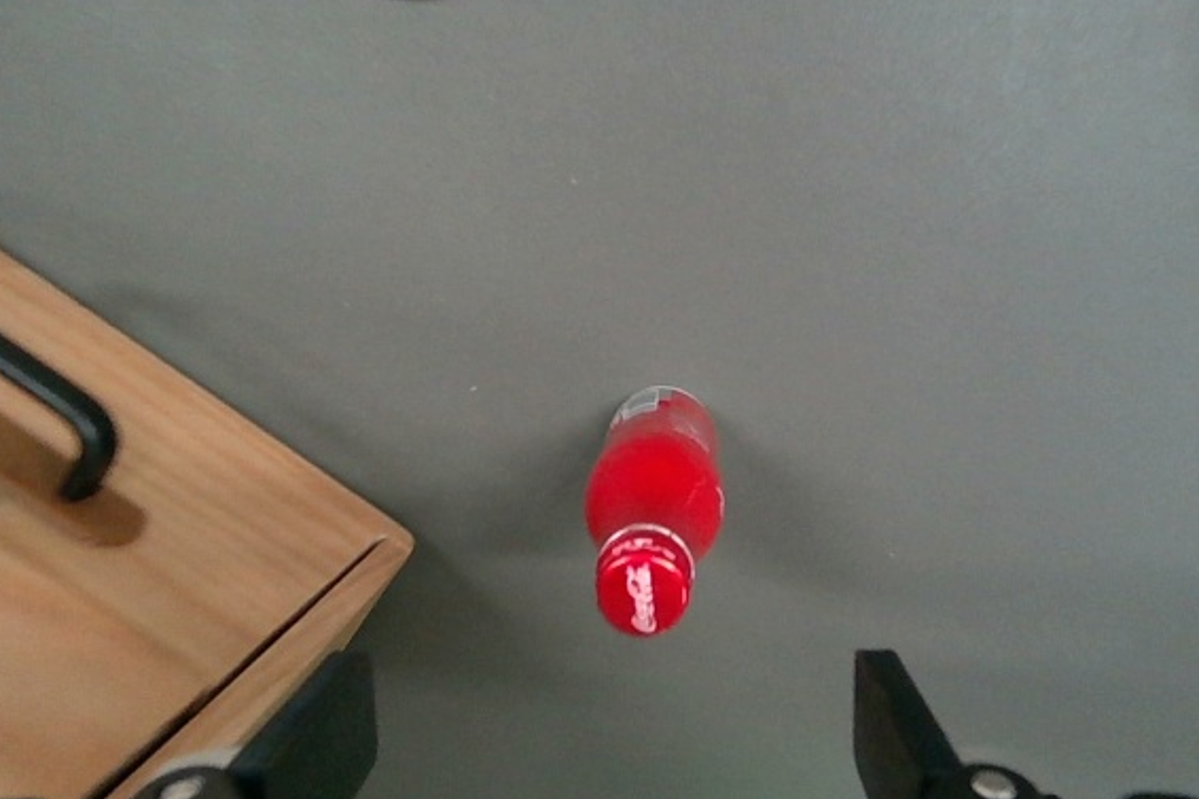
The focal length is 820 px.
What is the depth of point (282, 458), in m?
0.394
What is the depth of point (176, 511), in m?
0.314
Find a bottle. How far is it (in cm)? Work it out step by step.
Location: (653, 496)
Edge pixels: (585, 510), (723, 510)
Apparent size = 723 - 585 = 138 px
Physical size ≈ 4.9 cm
Depth = focal length * physical size / apparent size = 820 * 4.9 / 138 = 29.1 cm
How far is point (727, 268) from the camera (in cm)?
39.7
